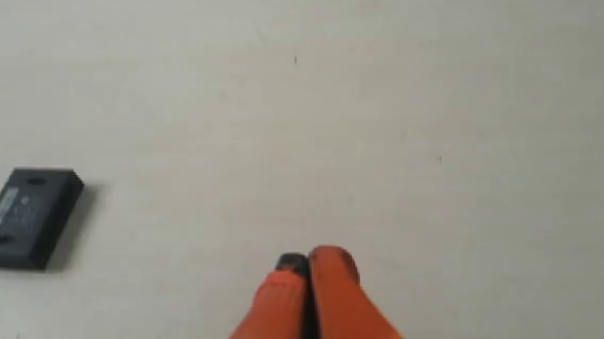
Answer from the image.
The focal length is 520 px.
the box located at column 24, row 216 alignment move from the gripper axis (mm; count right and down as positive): (-212, 113)
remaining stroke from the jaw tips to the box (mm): 261
